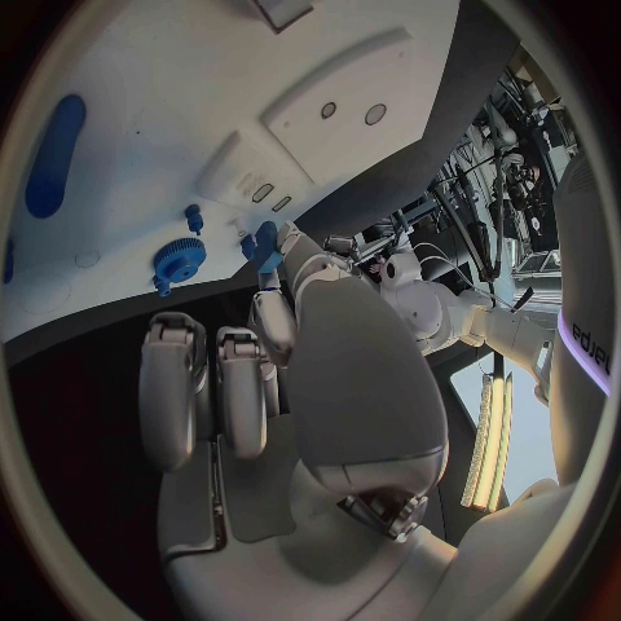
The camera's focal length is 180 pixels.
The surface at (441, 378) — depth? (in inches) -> That's 75.4 inches.
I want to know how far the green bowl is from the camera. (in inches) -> No green bowl in view, so I can't say.
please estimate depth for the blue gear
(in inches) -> The blue gear sits about 5.8 inches away.
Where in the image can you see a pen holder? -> I'd need a view that shows the pen holder, and this one doesn't.
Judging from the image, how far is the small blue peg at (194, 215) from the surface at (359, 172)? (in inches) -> Straight line: 7.8 inches.
